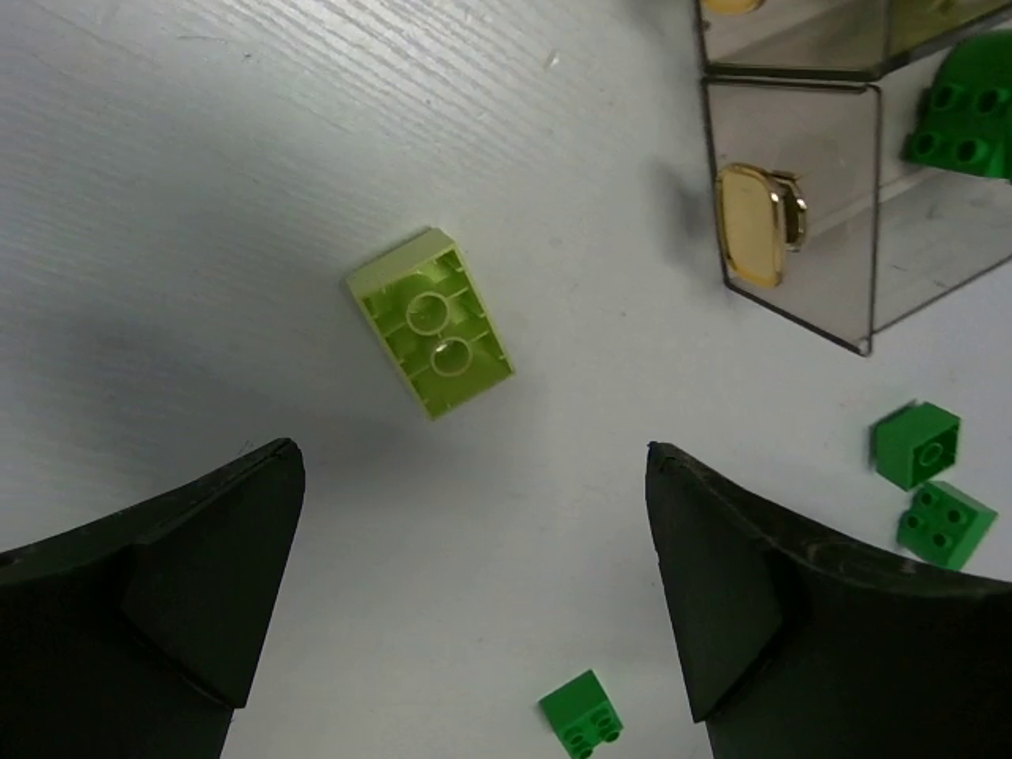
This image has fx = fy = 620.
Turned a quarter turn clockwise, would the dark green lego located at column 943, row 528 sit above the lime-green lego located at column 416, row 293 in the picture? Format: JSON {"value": "no"}
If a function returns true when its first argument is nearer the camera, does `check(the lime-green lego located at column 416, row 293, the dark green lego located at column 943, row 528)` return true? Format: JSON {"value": "yes"}
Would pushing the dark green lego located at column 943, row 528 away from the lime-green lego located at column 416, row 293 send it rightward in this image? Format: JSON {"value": "yes"}
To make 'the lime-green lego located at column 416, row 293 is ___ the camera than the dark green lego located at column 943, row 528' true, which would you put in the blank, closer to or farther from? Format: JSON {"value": "closer to"}
